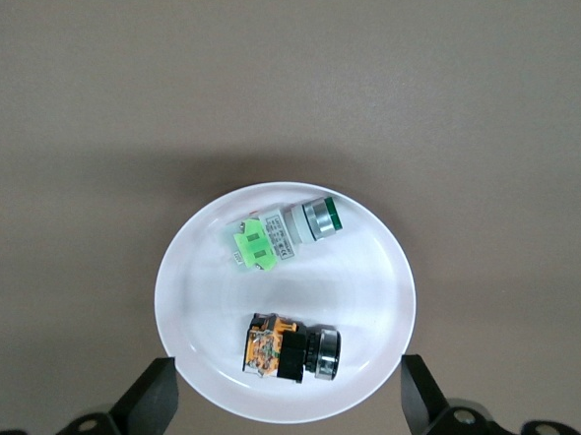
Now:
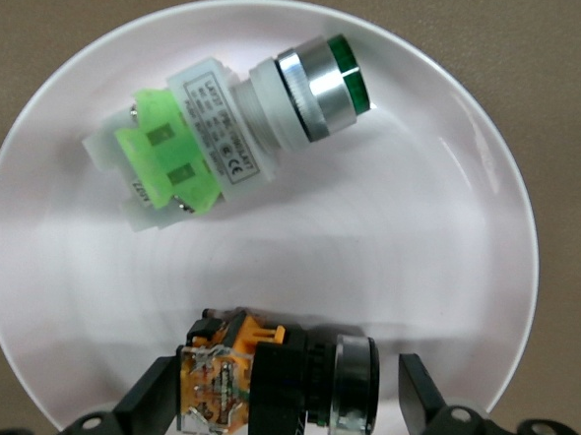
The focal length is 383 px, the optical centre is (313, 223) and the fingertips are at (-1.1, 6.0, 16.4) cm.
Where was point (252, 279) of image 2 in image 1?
[281, 298]
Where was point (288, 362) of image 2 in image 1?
[298, 340]
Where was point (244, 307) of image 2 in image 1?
[275, 313]
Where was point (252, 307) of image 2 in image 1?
[279, 313]
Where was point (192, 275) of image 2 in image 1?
[251, 295]
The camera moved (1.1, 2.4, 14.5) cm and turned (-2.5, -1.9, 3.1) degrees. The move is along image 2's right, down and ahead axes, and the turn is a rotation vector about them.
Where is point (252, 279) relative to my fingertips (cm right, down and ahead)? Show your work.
In image 1: (281, 298)
Lens distortion: small
Corrected for the turn = (281, 298) rotated by (2.5, 1.9, -3.1) degrees = (298, 282)
Shift in x = 298 - 252 = 46 px
Pixels from centre = 298 - 313 = -15 px
Depth = (focal length * move right - pixels from centre * move ahead) / shift = (383 * 1.1 - (-15) * 14.5) / 46 = (421.3 - (-217.5)) / 46 = 638.8 / 46 = 13.9 cm
Right of the camera = (x - centre x) * depth / focal length = (252 - 313) * 13.9 / 383 = -2.2 cm
Down from the camera = (y - centre y) * depth / focal length = (279 - 223) * 13.9 / 383 = 2.0 cm
From the fingertips = (right, down, depth) - fingertips = (-2.2, 2.0, 13.9) - (-1.1, 6.0, 16.4) = (-1.1, -4.0, -2.5) cm
Between the fingers? no
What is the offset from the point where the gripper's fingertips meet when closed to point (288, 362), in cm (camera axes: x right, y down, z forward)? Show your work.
In image 1: (298, 340)
Lens distortion: small
Corrected for the turn = (298, 340) rotated by (2.5, 1.9, -3.1) degrees = (317, 322)
Shift in y = 322 - 362 = -40 px
Pixels from centre = 322 - 223 = 99 px
Depth = (focal length * move down - pixels from centre * move ahead) / shift = (383 * 2.4 - 99 * 14.5) / (-40) = (919.2 - 1435.5) / (-40) = -516.3 / (-40) = 12.9 cm
Right of the camera = (x - centre x) * depth / focal length = (288 - 313) * 12.9 / 383 = -0.8 cm
Down from the camera = (y - centre y) * depth / focal length = (362 - 223) * 12.9 / 383 = 4.7 cm
From the fingertips = (right, down, depth) - fingertips = (-0.8, 4.7, 12.9) - (-1.1, 6.0, 16.4) = (0.3, -1.3, -3.5) cm
Between the fingers? maybe
